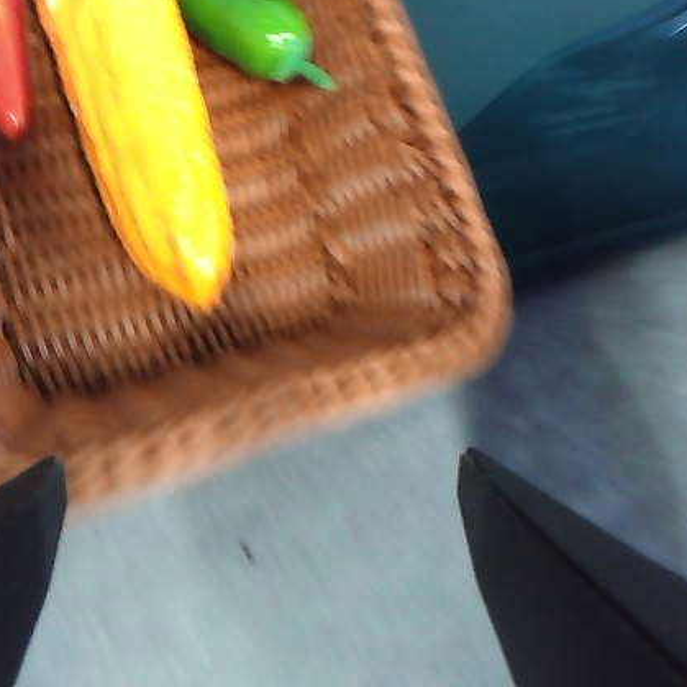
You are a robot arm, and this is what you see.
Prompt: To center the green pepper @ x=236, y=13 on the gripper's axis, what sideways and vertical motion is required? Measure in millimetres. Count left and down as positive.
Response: (+12, -72)

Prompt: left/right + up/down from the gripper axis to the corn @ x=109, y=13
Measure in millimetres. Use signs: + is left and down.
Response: (+54, -71)

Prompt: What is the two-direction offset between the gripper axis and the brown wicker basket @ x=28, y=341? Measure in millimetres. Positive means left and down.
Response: (+84, +36)

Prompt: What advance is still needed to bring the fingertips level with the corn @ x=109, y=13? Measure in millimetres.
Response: 168

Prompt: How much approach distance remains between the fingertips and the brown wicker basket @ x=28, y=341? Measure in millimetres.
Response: 134

